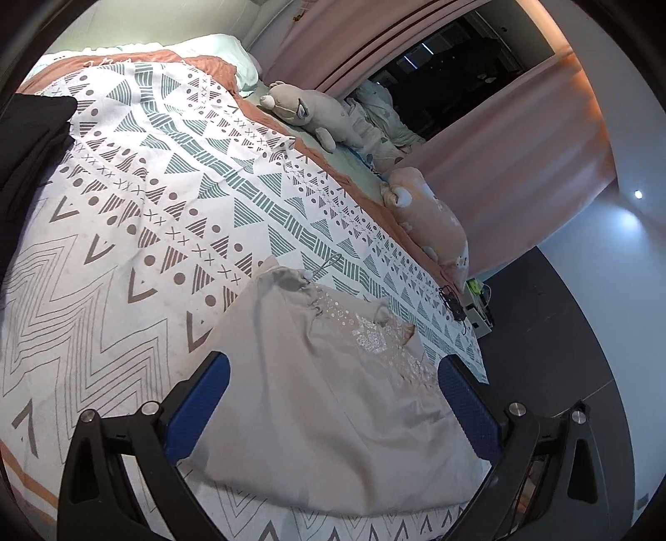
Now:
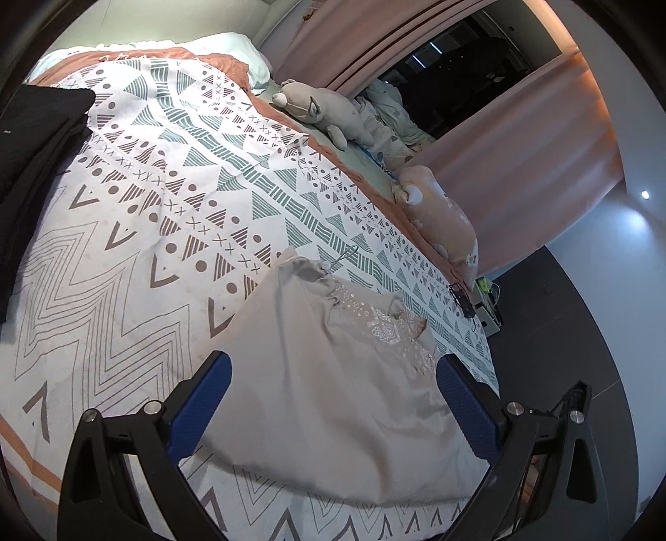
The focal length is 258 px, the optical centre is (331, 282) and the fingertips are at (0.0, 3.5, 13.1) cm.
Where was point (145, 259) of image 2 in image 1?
[122, 273]
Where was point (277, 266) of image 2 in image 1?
[257, 277]
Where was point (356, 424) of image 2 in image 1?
[337, 437]
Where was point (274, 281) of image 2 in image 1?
[254, 293]
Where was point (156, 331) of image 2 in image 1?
[134, 347]
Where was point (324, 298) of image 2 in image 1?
[306, 308]
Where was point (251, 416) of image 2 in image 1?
[230, 431]
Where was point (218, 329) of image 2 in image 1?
[196, 343]
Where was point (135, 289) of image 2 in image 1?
[113, 304]
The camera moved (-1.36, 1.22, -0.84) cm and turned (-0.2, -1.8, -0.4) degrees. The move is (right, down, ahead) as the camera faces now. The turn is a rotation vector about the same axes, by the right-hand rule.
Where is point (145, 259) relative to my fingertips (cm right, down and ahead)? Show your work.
Match in image 1: (122, 273)
Lens distortion: too large to triangulate
Depth ≈ 20.5 cm
Right of the camera ≈ -18.4 cm
Down from the camera ≈ -2.2 cm
From the fingertips = (right, down, depth) − fingertips = (-18.4, -2.2, 20.5) − (0.0, 3.5, 13.1) = (-18.4, -5.7, 7.4) cm
Between the fingers? no
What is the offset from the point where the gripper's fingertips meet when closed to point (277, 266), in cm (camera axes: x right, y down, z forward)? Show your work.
Match in image 1: (257, 277)
Lens distortion: too large to triangulate
Depth ≈ 34.0 cm
Right of the camera = (x − centre x) × depth / focal length = (277 − 331) × 34.0 / 258 = -7.1 cm
Down from the camera = (y − centre y) × depth / focal length = (266 − 282) × 34.0 / 258 = -2.1 cm
From the fingertips = (right, down, depth) − fingertips = (-7.1, -2.1, 34.0) − (0.0, 3.5, 13.1) = (-7.1, -5.6, 20.9) cm
Between the fingers? no
